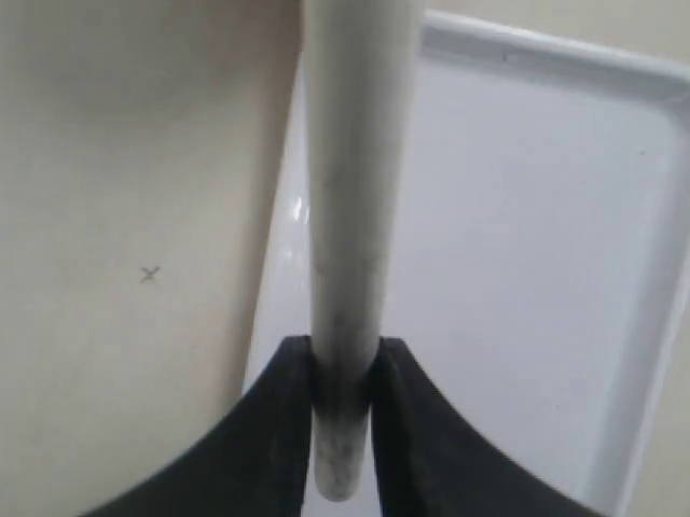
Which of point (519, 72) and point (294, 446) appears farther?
point (519, 72)

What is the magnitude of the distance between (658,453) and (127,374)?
0.26m

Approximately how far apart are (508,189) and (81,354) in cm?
19.7

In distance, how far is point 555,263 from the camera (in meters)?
0.25

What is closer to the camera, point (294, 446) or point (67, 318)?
point (294, 446)

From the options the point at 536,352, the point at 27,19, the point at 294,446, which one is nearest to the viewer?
the point at 294,446

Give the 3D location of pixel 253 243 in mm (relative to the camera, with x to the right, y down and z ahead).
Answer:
(-38, 4, 227)

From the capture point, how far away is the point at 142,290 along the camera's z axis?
0.730 feet

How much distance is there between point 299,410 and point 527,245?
0.602 feet

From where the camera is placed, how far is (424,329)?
24.3cm

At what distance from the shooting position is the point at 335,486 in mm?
130

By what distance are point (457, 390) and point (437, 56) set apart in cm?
15.2

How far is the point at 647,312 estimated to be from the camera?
0.846 feet

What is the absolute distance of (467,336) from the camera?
247 mm

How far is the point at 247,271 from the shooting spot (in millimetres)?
228

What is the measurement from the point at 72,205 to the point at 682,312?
0.28m

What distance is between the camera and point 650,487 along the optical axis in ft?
0.91

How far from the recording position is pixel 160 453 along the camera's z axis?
0.766 feet

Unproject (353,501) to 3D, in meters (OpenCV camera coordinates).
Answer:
(0.005, 0.125, 0.250)

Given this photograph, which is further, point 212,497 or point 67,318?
point 67,318

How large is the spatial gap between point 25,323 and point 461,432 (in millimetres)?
201

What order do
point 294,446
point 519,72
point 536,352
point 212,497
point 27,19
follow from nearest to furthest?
point 212,497 → point 294,446 → point 27,19 → point 519,72 → point 536,352

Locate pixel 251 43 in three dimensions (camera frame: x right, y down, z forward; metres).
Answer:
(-0.037, -0.078, 0.217)
